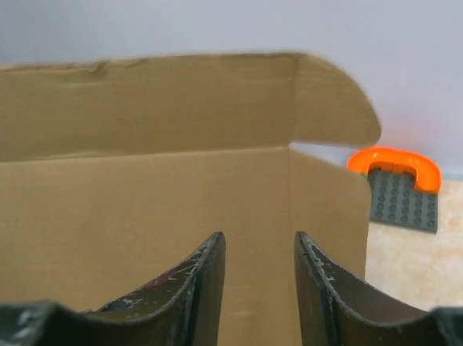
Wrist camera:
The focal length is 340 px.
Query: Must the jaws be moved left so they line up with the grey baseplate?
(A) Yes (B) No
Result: (B) No
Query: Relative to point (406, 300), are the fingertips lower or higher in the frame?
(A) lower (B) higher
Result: (B) higher
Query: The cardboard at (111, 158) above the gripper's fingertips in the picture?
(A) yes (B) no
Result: (A) yes
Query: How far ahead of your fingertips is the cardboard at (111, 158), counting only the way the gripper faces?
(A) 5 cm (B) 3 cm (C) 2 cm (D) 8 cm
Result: (D) 8 cm
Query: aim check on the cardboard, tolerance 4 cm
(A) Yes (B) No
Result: (B) No
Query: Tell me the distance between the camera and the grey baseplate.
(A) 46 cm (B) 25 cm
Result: (A) 46 cm
